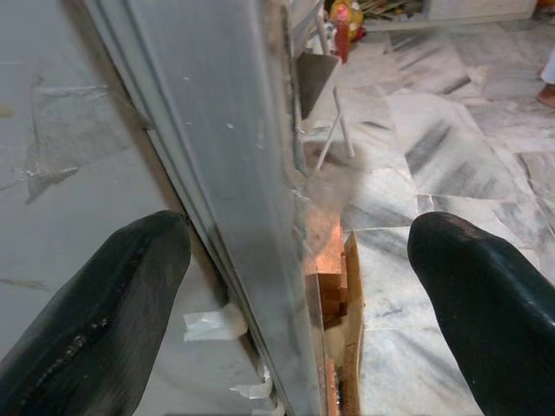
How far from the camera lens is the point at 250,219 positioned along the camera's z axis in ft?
0.393

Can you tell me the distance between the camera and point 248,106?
0.088m

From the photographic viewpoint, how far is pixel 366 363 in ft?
2.699

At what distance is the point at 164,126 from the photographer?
9.3 centimetres

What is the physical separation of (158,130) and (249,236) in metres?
0.050

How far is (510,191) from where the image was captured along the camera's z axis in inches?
42.00

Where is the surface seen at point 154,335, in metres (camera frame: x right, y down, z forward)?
(-0.028, 0.029, 0.079)

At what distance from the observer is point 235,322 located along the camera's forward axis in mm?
188

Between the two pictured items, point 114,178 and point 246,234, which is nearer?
point 114,178

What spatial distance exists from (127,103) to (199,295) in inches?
3.94

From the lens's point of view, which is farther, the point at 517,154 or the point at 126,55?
the point at 517,154

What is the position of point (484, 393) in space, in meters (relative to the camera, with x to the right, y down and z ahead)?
(0.041, 0.037, 0.071)

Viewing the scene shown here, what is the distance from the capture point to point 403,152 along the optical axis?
1.230 metres

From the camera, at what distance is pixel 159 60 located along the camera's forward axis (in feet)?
0.264

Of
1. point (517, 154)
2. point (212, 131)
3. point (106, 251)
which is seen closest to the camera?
point (106, 251)

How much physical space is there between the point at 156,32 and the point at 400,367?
35.11 inches

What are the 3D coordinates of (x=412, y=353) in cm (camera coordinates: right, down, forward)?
(31.0, 34.1, 82.5)

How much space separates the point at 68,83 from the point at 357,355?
2.804ft

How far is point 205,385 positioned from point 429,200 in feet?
3.123

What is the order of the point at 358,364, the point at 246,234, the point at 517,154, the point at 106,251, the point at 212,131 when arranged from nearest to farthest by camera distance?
the point at 106,251 < the point at 212,131 < the point at 246,234 < the point at 358,364 < the point at 517,154

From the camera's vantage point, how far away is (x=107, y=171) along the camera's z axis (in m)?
0.103

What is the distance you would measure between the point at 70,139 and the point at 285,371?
0.743 feet
